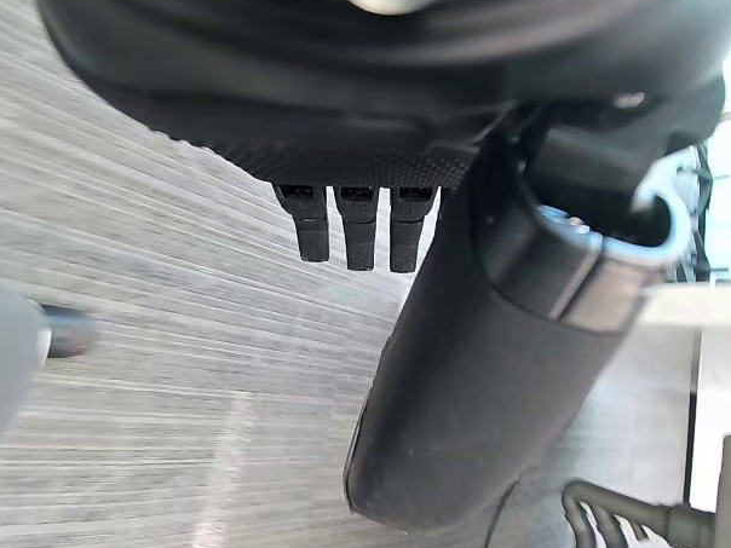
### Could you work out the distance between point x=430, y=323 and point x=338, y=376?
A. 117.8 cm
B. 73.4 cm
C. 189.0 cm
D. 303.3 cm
B. 73.4 cm

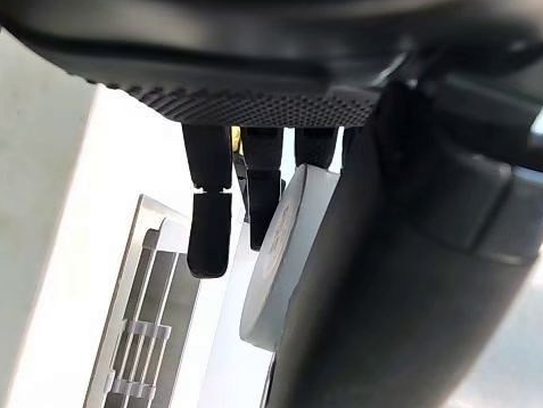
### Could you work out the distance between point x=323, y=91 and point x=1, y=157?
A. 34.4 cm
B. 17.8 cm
B. 17.8 cm

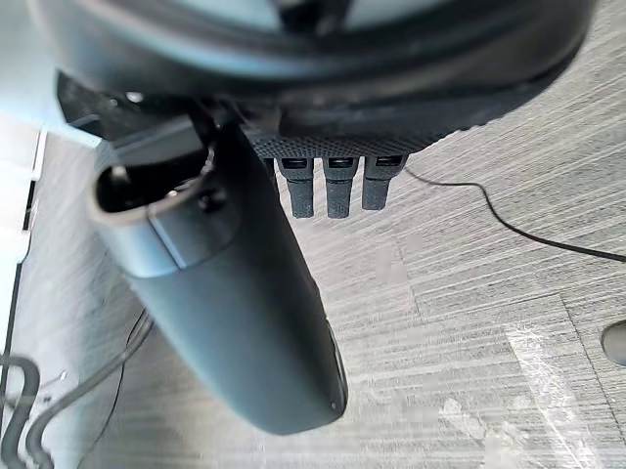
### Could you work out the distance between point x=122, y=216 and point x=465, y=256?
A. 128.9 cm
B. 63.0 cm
B. 63.0 cm

